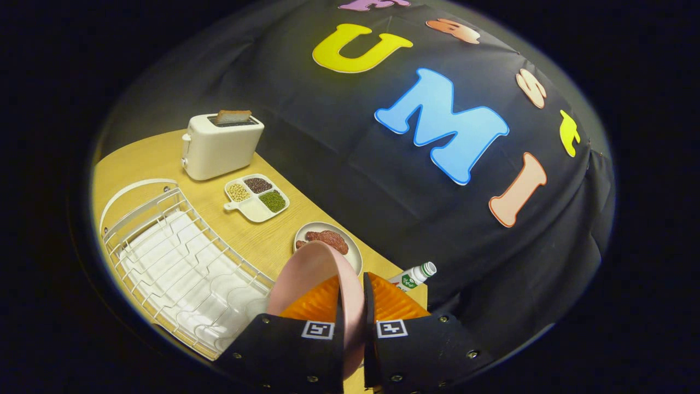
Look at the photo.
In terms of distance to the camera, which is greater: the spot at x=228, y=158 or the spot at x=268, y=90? The spot at x=268, y=90
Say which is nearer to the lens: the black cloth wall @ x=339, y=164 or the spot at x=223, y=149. The spot at x=223, y=149
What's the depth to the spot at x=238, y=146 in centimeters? ~40.9 cm
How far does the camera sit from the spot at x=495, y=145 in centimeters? ~41.1 cm
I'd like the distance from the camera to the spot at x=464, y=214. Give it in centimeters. ~51.6 cm
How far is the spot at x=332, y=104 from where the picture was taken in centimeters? ~49.7 cm
